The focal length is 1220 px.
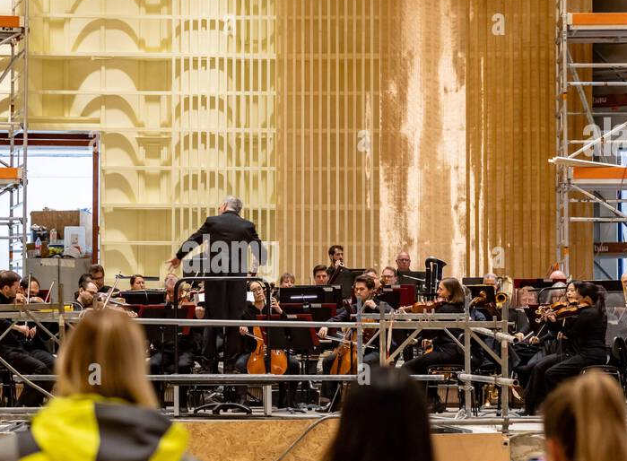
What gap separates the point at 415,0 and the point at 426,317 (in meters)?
9.02

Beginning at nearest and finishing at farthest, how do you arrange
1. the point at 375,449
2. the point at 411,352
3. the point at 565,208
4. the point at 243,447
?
1. the point at 375,449
2. the point at 243,447
3. the point at 411,352
4. the point at 565,208

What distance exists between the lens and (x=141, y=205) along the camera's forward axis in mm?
16923

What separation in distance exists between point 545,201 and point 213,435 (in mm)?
9159

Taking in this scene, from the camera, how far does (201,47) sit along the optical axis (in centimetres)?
1728

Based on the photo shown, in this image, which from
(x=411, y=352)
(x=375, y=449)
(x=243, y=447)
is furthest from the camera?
(x=411, y=352)

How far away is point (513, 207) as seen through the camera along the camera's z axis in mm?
16768

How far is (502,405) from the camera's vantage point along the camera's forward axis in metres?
8.94

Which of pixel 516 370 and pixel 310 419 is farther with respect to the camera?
pixel 516 370

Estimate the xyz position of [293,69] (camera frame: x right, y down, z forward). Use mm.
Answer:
(-283, -2250, 17225)

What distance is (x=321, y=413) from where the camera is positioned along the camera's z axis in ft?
31.0

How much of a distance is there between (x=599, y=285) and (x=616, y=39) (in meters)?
5.27

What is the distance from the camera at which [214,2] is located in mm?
17346

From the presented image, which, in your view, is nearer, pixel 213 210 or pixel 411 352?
pixel 411 352

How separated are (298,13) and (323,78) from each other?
1.00 m

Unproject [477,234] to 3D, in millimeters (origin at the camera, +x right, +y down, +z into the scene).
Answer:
(2228, 61, 16793)

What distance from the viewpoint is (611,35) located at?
15.4 m

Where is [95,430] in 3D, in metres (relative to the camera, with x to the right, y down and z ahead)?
(-0.45, 0.41, 2.46)

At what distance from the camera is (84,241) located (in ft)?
53.5

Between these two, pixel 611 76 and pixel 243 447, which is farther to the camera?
pixel 611 76

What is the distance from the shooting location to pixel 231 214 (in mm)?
9697

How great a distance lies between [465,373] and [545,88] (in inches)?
335

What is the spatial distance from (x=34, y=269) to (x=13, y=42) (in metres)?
3.09
